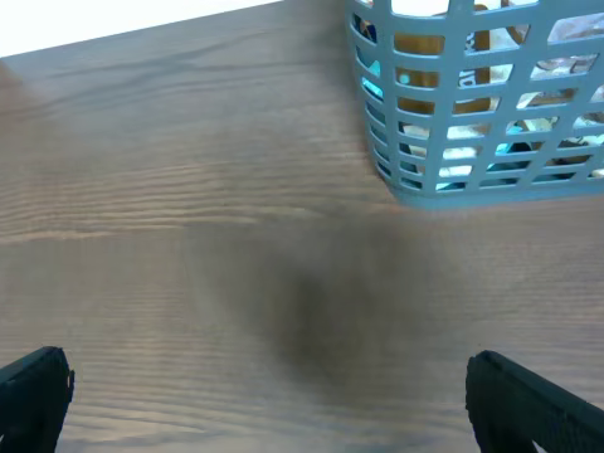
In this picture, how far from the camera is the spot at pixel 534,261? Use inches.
13.2 inches.
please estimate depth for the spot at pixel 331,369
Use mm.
316 millimeters.
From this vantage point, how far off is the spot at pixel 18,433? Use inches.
3.0 inches.
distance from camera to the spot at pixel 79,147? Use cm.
48.6 centimeters.
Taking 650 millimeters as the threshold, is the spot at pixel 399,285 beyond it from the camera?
Nope.
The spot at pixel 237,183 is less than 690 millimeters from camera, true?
Yep.
